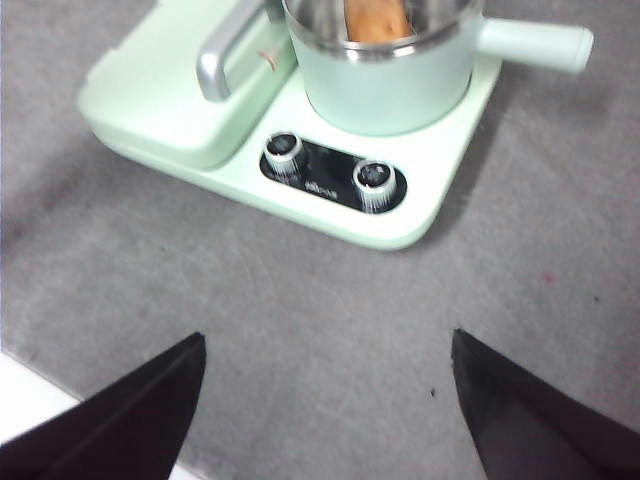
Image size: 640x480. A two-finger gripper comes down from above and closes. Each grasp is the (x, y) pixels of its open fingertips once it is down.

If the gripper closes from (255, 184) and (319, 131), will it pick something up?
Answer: No

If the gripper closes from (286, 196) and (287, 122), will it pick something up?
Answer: No

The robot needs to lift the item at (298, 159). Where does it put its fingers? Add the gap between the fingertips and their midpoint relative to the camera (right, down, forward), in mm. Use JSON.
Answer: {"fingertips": [[257, 134], [317, 179]], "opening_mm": 78, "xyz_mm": [-36, -72, 392]}

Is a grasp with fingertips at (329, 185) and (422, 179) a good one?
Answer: Yes

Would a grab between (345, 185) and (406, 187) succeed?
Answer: Yes

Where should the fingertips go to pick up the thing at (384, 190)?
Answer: [[342, 189], [408, 183]]

